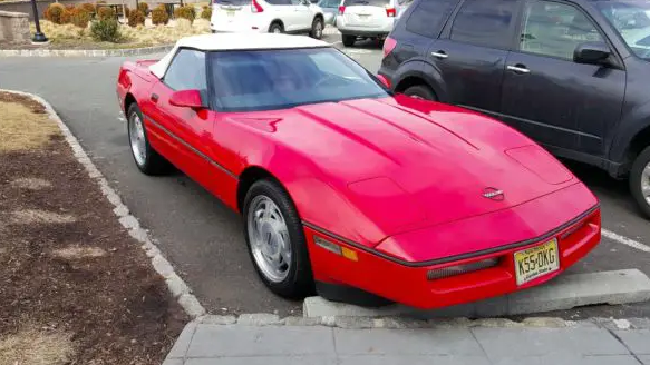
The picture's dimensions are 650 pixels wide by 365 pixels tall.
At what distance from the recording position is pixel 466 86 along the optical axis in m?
5.84

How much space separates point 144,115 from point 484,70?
332cm

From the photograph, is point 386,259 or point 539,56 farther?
point 539,56

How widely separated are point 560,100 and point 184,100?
322cm

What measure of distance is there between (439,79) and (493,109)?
73 centimetres

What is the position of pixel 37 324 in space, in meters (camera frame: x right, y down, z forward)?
(-1.58, 0.78, 3.11)

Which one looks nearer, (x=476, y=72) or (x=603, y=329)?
(x=603, y=329)

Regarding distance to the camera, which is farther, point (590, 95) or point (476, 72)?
point (476, 72)

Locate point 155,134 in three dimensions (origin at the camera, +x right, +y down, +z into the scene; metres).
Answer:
(-1.53, -0.44, 5.14)

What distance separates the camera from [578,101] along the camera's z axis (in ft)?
16.2

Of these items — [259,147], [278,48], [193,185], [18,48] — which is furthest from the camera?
[18,48]

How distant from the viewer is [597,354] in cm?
282

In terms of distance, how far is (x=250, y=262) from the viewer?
13.2 ft

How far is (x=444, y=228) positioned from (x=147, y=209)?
9.93ft

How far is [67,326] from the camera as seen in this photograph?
3.10 metres

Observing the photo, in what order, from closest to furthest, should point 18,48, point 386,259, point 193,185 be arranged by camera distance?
point 386,259 < point 193,185 < point 18,48

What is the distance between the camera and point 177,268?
3922mm

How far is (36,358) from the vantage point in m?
2.81

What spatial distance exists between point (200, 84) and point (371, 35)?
12.7 meters

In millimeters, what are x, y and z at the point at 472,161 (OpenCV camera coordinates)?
(866, -121, 3379)

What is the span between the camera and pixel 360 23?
643 inches

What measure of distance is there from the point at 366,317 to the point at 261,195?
0.96 m

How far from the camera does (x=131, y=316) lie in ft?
10.6
